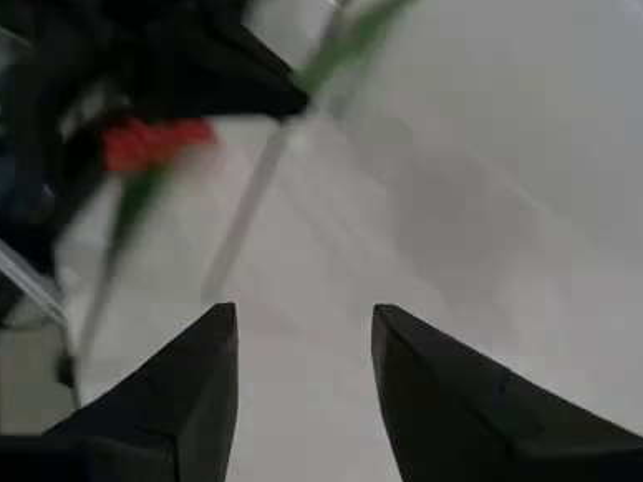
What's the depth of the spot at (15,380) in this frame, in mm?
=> Maybe 2254 mm.
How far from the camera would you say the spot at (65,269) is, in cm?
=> 61.6 cm from the camera.
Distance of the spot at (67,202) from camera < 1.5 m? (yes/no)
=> yes
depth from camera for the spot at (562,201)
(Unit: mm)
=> Roughly 302 mm from the viewpoint.
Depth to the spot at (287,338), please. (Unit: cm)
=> Looks like 38.5 cm.
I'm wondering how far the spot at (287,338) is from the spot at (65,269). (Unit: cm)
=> 36.7 cm
